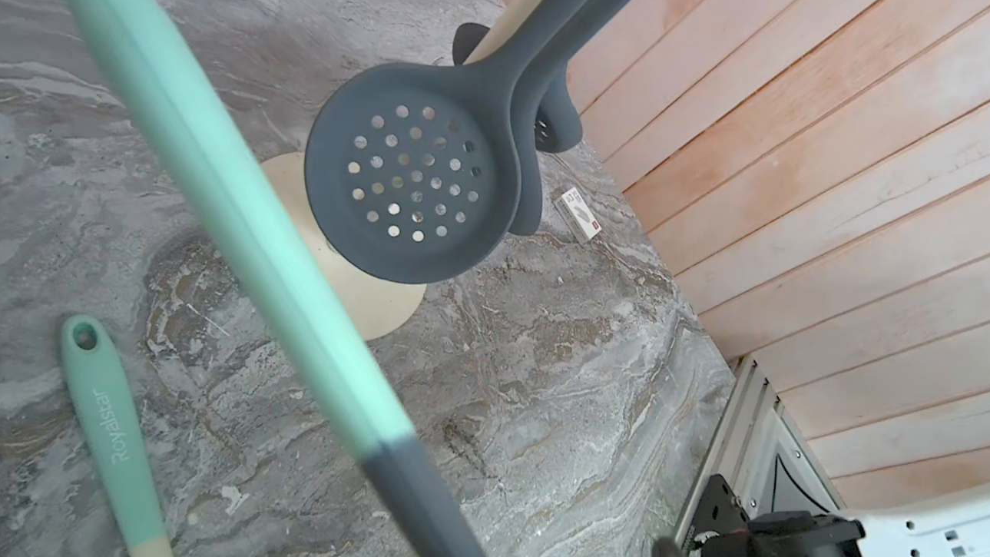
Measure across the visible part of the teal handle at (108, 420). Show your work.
Actual size ≈ 10.9 cm
Opposite edges: (76, 316), (147, 542)
Size in the image = √((147 - 76)² + (542 - 316)²) = 237 px
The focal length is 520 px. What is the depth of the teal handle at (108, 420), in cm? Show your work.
Depth = focal length × actual size / size in the image = 520 × 10.9 / 237 = 23.9 cm
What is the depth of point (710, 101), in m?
0.640
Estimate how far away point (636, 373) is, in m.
0.542
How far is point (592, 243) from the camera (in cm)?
58.3
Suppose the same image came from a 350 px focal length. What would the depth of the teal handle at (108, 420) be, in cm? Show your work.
Depth = focal length × actual size / size in the image = 350 × 10.9 / 237 = 16.1 cm
